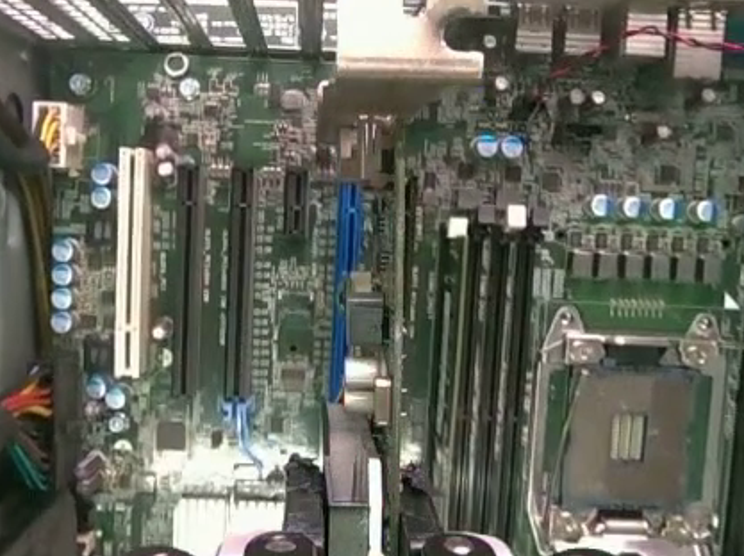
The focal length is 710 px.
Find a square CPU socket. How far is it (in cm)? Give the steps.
Pixel: (632, 416)
Endpoints: (622, 509), (638, 369)
Apparent size = √((638 - 622)² + (509 - 369)²) = 141 px
Physical size ≈ 5.8 cm
Depth = focal length × physical size / apparent size = 710 × 5.8 / 141 = 29.2 cm
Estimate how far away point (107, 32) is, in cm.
24.3
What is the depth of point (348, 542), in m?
0.126
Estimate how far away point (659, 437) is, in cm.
28.0
